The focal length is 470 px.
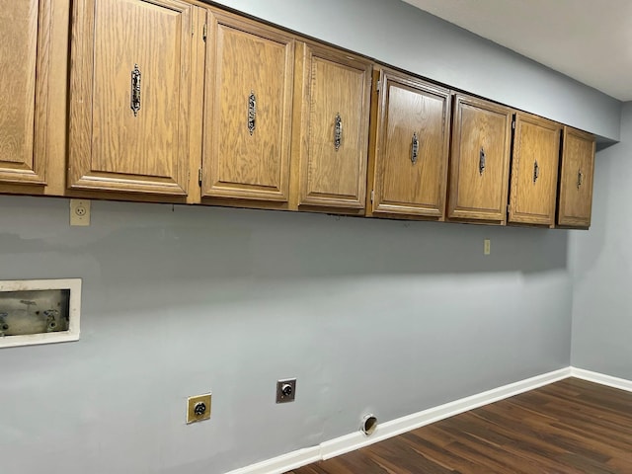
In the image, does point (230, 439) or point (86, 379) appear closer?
point (86, 379)

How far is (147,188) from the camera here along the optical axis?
1.60 meters

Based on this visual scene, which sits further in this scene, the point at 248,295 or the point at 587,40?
the point at 587,40

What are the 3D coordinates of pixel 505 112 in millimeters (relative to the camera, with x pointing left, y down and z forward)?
(-1154, -762, 2871)

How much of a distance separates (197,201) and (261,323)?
2.42 ft

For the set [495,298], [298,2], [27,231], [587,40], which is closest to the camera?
[27,231]

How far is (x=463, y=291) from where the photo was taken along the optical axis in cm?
313

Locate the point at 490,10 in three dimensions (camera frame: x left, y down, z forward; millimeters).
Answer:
(-897, -1167, 2422)

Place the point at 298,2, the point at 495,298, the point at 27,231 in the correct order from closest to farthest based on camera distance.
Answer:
the point at 27,231
the point at 298,2
the point at 495,298

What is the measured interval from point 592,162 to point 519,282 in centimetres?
107

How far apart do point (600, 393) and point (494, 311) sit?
48.8 inches

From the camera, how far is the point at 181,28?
165cm

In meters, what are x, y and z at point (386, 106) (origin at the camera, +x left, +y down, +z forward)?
(-0.34, -0.63, 2.28)

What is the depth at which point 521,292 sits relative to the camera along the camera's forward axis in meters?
3.58

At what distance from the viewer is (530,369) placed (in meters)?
3.72

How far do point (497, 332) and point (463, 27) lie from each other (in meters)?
2.07

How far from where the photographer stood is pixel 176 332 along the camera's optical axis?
1966 millimetres

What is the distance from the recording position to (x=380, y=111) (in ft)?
7.37

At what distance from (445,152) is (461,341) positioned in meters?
1.32

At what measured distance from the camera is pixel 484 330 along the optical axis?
3.30 m

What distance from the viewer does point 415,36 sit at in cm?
242

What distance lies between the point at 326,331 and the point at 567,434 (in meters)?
1.73
